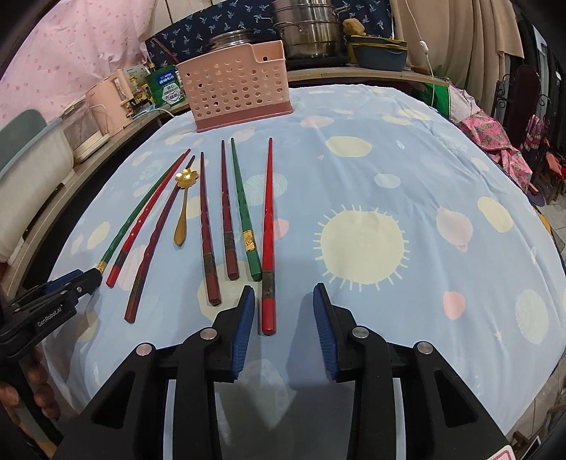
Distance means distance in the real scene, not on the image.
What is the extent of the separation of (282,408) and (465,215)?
7.65 inches

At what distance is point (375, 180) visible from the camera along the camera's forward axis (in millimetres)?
181

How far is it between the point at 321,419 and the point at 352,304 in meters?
0.067

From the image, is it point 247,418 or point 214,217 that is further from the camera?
point 214,217

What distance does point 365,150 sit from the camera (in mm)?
217

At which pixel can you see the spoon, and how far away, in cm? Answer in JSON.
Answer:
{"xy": [184, 198], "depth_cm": 21.8}

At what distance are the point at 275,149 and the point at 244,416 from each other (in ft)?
0.833

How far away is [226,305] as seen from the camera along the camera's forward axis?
0.129 metres

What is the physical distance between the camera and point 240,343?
3.18 inches

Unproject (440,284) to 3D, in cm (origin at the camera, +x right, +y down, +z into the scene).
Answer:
(9.9, 3.0, 11.2)

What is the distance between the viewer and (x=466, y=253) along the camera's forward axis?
0.119 meters

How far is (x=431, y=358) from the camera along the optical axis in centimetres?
5.7

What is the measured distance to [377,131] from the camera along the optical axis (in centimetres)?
24.5

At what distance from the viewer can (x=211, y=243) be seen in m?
0.163

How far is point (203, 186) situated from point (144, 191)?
0.111 metres

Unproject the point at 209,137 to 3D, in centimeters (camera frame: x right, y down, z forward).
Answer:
(-12.5, -16.7, 32.3)

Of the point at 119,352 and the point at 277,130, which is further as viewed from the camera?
the point at 277,130

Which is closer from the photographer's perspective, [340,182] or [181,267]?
[181,267]
